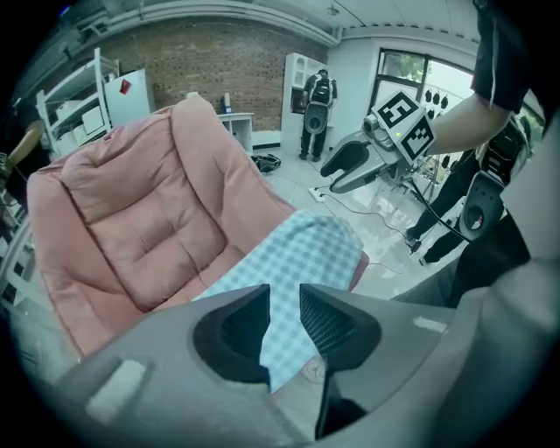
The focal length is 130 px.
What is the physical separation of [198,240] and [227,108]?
2320 mm

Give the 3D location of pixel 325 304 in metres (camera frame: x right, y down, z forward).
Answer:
(0.028, 0.057, 0.077)

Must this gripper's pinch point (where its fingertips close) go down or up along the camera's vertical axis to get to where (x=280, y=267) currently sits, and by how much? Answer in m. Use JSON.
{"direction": "down", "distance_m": 0.032}

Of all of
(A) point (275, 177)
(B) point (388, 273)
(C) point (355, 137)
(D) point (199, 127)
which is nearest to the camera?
(C) point (355, 137)

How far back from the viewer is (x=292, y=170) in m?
1.933

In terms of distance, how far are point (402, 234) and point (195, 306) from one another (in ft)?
5.640

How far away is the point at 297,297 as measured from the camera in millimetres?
196

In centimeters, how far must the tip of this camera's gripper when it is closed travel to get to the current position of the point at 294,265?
11.9

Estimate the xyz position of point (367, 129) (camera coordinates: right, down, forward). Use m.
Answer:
(0.139, -0.150, 0.172)

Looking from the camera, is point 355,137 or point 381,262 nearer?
point 355,137

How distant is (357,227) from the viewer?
1.174 m

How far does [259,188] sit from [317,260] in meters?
0.222

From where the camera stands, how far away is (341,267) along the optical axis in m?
0.219

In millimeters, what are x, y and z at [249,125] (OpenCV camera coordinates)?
(-528, -1485, 1802)

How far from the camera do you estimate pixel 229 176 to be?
0.329m

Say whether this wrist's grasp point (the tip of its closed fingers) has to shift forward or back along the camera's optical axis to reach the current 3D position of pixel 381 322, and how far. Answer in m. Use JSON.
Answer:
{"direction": "back", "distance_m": 0.068}

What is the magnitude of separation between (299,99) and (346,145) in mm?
2960

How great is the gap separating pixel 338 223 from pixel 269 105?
297.3 cm

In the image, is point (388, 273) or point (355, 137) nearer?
point (355, 137)

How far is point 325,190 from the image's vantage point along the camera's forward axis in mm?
1597

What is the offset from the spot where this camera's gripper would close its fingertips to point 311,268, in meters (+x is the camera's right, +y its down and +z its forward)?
(0.041, 0.032, 0.109)

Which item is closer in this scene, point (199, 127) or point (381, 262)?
point (199, 127)

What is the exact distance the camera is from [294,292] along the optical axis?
7.88 inches

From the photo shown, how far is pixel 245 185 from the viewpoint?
329 mm

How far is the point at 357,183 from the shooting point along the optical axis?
7.88 inches

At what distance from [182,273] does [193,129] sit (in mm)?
434

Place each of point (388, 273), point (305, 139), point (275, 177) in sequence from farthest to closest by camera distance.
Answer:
point (305, 139)
point (275, 177)
point (388, 273)
